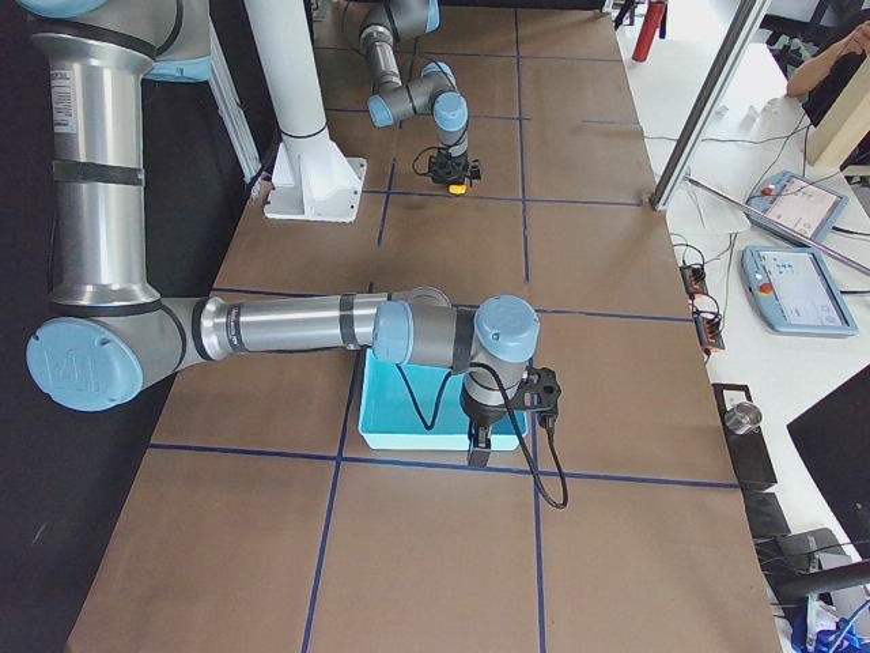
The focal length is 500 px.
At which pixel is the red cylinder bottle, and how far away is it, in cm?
(647, 33), 202.6 cm
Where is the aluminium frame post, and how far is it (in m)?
(746, 21), 1.018 m
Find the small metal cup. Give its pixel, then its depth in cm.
(742, 416), 108.6 cm
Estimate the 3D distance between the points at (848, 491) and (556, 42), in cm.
178.7
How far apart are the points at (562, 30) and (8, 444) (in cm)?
221.8
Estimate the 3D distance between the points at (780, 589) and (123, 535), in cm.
125.7
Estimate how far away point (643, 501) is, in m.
0.976
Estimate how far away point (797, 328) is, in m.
1.305
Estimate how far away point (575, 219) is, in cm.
141.9
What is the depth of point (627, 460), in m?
1.022
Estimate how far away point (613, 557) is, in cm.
91.9
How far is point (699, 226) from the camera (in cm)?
155.5
